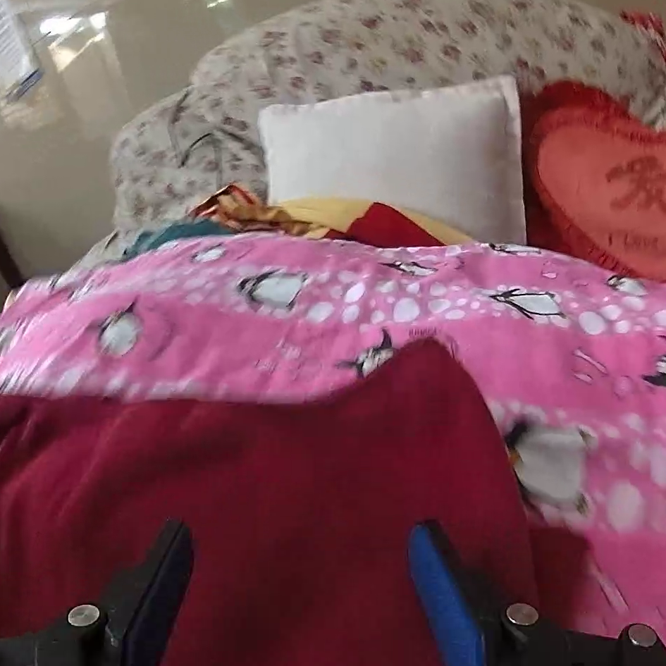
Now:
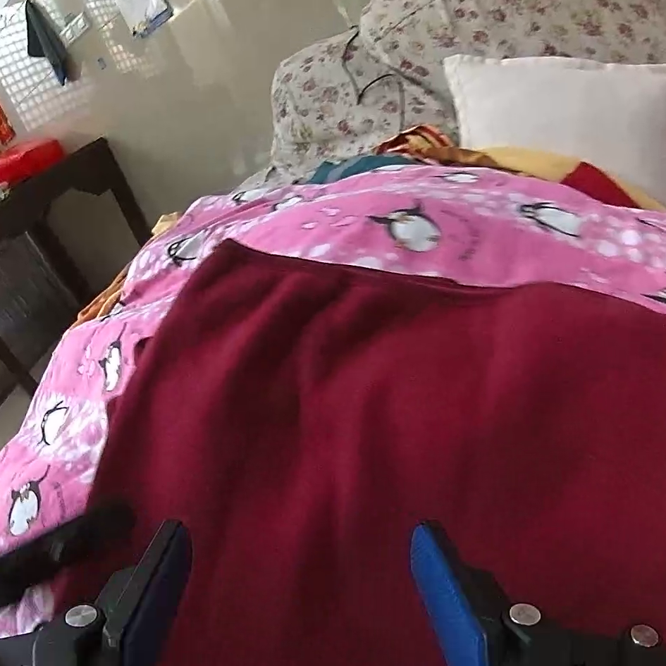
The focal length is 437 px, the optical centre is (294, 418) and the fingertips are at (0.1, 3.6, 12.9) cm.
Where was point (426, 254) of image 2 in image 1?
[120, 359]
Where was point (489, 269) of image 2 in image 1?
[170, 366]
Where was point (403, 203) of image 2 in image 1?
[122, 303]
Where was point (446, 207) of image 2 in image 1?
[155, 302]
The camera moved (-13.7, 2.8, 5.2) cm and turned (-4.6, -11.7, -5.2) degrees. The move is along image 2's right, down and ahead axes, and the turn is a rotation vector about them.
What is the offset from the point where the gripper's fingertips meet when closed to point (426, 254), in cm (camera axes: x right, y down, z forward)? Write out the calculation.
Same point in image 1: (120, 359)
Lens distortion: too large to triangulate
Depth by eye ≈ 24.6 cm
Right of the camera ≈ 8.1 cm
Down from the camera ≈ -10.1 cm
Offset = (right, down, depth) - fingertips = (8.1, -10.1, 24.6) - (0.1, 3.6, 12.9) = (8.0, -13.7, 11.7) cm
If I closed now, would that point be between the fingertips? no
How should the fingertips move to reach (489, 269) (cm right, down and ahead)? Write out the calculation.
Same point in image 1: (170, 366)
Lens distortion: too large to triangulate
Depth by eye ≈ 23.4 cm
Right of the camera ≈ 11.8 cm
Down from the camera ≈ -9.0 cm
Offset = (right, down, depth) - fingertips = (11.8, -9.0, 23.4) - (0.1, 3.6, 12.9) = (11.7, -12.6, 10.5) cm
If I closed now, would that point be between the fingertips? no
